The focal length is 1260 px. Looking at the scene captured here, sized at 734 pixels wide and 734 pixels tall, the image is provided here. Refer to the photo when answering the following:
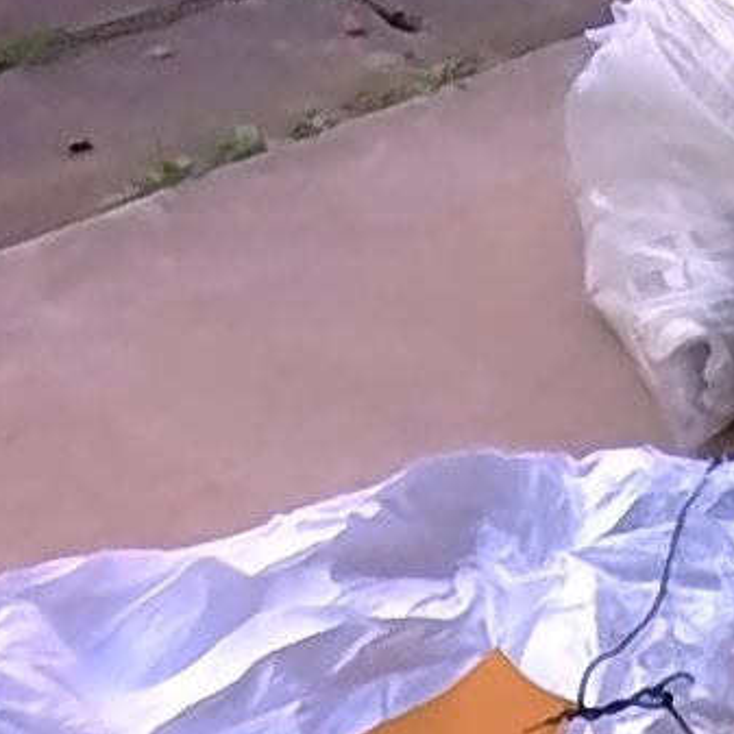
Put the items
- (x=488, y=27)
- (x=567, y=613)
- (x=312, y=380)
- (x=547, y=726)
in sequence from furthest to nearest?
(x=488, y=27)
(x=312, y=380)
(x=567, y=613)
(x=547, y=726)

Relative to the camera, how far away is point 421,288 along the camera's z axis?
130.8 cm

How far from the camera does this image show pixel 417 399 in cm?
117.9

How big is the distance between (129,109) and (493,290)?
610mm

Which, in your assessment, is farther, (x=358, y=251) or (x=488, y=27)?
(x=488, y=27)

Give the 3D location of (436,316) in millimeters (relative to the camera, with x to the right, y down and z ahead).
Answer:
(71, -51, 1274)

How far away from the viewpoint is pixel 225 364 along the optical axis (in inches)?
48.04

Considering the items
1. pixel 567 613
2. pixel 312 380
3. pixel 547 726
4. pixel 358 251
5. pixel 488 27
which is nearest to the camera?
pixel 547 726

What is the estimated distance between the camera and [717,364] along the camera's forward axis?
112.0cm

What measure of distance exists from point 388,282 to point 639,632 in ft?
1.68

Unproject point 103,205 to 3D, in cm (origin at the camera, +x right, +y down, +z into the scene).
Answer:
(-30.5, -18.7, 147.4)

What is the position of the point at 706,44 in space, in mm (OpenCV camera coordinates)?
(331, -314, 1212)

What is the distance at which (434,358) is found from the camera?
4.013ft

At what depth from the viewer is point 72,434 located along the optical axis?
3.830ft

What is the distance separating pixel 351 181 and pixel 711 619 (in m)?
0.73

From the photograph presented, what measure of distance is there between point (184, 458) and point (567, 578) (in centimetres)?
37.6

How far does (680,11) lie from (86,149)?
74.5 cm

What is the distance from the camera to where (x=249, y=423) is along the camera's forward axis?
116.7 centimetres

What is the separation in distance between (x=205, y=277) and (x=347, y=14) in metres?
0.70

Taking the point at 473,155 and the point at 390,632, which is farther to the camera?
the point at 473,155

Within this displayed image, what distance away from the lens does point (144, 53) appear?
176.9cm

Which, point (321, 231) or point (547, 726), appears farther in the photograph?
point (321, 231)

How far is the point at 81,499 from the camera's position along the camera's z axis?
111.3 centimetres
